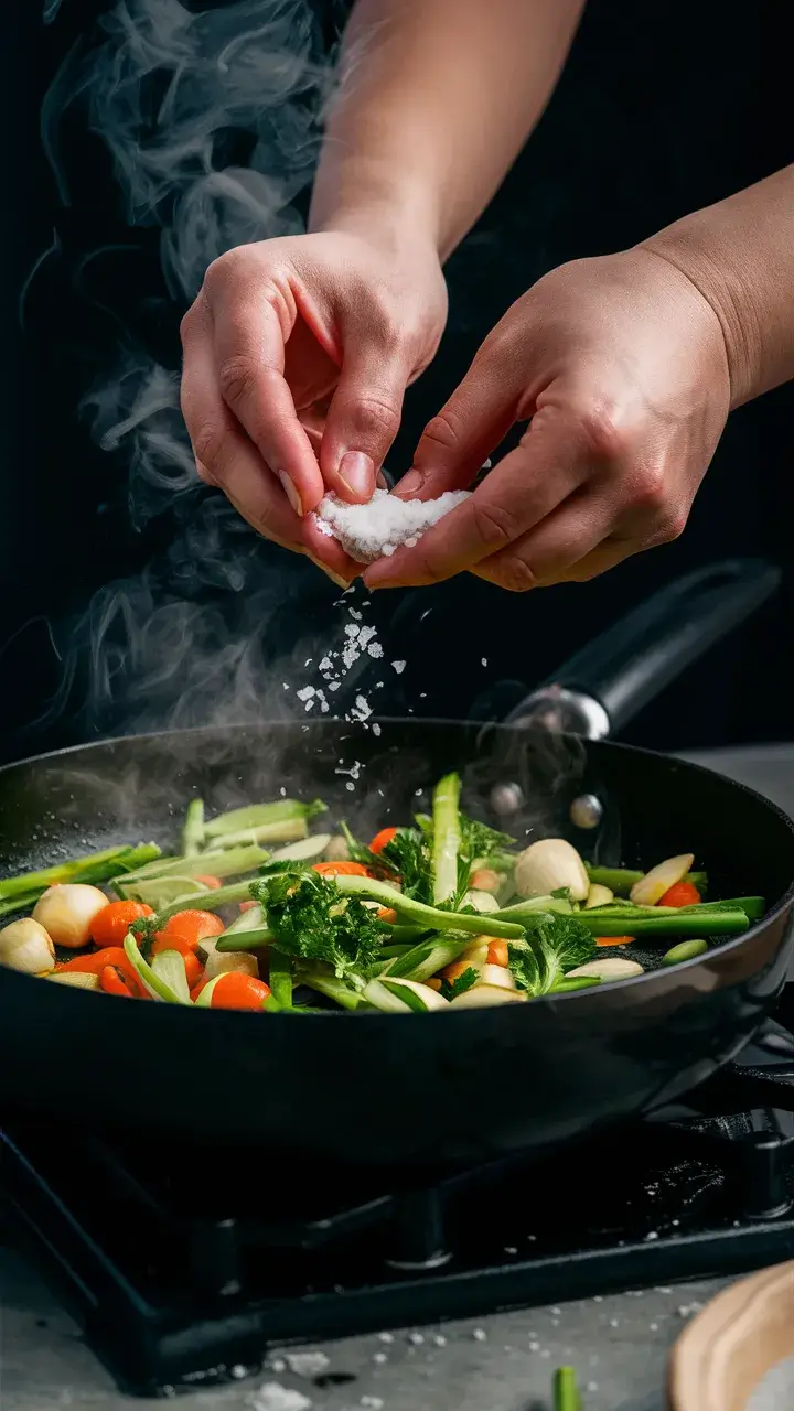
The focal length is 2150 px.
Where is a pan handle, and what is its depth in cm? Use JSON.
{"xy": [648, 649], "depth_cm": 89.4}
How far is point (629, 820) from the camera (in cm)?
89.8
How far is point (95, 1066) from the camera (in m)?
0.612
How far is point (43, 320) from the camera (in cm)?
120.2
